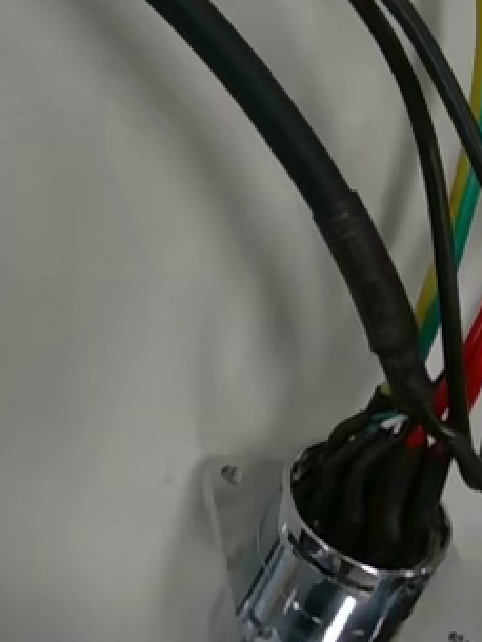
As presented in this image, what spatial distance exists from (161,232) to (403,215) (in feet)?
0.102

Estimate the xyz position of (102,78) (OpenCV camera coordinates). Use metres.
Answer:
(-0.015, -0.026, 0.090)

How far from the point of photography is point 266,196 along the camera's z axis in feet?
0.314

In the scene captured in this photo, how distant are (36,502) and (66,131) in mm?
44

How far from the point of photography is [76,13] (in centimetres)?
8.8

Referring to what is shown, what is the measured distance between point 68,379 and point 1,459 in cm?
1.3

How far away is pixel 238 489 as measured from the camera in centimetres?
10.7

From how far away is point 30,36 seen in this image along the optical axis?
0.289ft

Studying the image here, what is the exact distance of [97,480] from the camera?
0.104m

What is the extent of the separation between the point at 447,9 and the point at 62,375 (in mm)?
64

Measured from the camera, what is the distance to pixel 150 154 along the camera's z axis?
9.3 cm

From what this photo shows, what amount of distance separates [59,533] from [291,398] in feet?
0.107

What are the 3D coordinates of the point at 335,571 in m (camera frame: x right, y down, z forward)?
(0.012, 0.030, 0.102)

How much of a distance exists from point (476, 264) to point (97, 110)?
0.171ft

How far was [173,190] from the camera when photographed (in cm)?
9.4

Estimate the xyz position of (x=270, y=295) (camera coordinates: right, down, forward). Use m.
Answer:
(0.004, -0.003, 0.099)

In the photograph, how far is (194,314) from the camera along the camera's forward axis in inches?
3.89

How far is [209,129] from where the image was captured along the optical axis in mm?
93
